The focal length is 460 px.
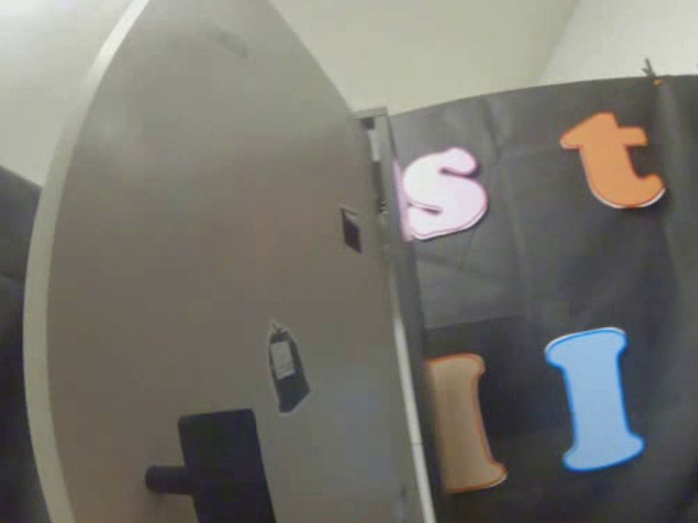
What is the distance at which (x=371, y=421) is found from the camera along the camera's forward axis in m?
0.34

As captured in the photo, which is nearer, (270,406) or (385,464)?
(270,406)

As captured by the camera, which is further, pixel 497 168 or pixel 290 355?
pixel 497 168

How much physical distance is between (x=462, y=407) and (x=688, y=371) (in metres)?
0.45

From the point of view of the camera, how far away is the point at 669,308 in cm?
68.5

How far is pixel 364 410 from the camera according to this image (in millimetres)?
333

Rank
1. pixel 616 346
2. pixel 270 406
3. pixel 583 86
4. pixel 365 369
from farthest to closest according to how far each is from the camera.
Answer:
pixel 583 86, pixel 616 346, pixel 365 369, pixel 270 406

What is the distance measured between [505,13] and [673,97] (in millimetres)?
1225

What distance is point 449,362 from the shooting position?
87.7 cm

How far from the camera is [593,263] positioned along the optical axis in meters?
0.78

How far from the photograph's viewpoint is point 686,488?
1.850 feet

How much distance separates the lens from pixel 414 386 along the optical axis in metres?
0.42

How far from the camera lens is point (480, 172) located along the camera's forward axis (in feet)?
3.12

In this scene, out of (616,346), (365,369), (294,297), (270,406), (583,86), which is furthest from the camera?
(583,86)

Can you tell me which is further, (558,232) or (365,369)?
(558,232)

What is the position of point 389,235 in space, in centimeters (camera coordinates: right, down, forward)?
(4.1, -3.1, 47.6)

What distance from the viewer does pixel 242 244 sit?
24.9 cm

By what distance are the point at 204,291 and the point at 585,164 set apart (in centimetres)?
85.3

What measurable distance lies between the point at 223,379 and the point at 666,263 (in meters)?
0.82

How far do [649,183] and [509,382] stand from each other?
1.767ft

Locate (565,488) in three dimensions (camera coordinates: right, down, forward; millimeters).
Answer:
(406, 493, 701)

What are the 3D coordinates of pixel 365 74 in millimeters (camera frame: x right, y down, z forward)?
(32, -1071, 2115)

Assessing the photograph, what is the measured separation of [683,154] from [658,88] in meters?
0.22
